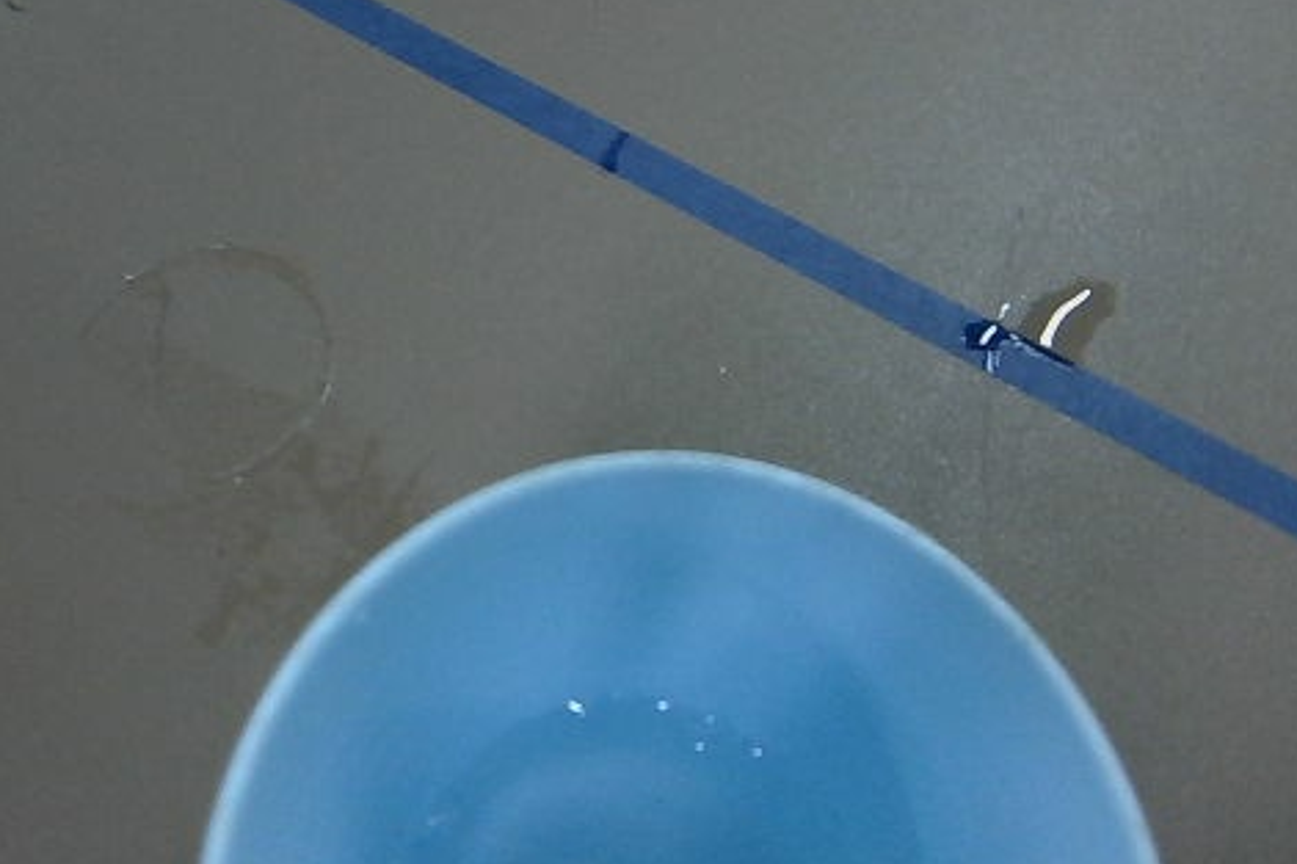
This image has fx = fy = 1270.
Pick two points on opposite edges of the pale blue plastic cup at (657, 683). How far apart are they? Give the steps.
Real span ≈ 6.8 cm
Edges: (271, 683), (1069, 683)
Span in the image = 1069 - 271 = 798 px
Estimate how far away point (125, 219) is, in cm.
23.3
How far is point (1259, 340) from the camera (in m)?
0.225
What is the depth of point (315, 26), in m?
0.260
